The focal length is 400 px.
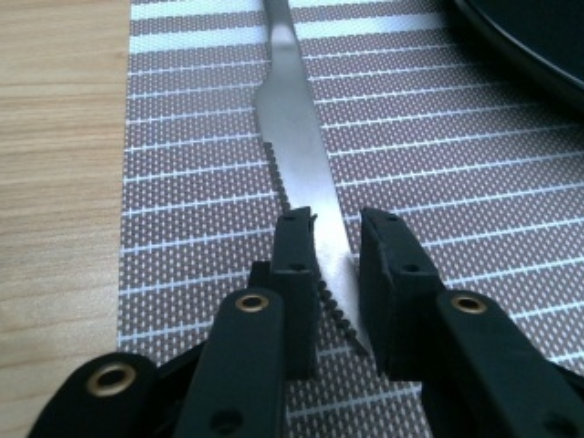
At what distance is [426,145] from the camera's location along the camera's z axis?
138mm

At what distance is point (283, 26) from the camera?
16.6 cm

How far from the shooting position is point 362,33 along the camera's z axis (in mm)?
168

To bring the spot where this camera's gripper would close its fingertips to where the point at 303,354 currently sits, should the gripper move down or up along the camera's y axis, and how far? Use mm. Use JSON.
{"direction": "down", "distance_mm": 18}

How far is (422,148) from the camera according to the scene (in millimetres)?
137

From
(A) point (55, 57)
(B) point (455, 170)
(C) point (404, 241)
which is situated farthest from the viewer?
(A) point (55, 57)

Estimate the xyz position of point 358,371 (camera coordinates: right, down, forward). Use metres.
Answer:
(0.017, 0.039, 0.100)

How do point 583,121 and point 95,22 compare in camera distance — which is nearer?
point 583,121

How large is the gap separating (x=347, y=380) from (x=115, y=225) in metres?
0.079

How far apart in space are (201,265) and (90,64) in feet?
0.324

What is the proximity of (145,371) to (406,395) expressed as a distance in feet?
0.217

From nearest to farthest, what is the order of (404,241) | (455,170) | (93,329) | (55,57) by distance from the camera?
1. (404,241)
2. (93,329)
3. (455,170)
4. (55,57)

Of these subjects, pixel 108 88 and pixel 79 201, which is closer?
pixel 79 201

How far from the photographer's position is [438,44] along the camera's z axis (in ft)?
0.546

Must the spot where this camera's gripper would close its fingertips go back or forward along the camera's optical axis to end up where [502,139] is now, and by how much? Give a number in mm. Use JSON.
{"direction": "forward", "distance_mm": 27}

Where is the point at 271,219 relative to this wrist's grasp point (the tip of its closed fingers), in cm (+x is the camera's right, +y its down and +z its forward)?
(-1.8, -0.8, 0.3)

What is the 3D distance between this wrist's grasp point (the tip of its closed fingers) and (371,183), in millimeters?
29

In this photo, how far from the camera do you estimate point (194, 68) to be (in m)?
0.154

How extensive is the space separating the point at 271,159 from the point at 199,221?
0.029m

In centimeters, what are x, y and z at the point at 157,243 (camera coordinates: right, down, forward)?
(-3.9, 0.7, 11.6)

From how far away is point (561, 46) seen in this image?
6.00 inches

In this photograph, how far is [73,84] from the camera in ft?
0.486

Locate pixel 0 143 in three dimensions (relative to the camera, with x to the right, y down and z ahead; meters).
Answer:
(-0.097, -0.025, 0.133)

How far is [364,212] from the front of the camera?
0.317ft

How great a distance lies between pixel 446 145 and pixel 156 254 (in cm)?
10.3

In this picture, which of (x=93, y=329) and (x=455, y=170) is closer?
(x=93, y=329)

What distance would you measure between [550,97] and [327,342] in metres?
0.135
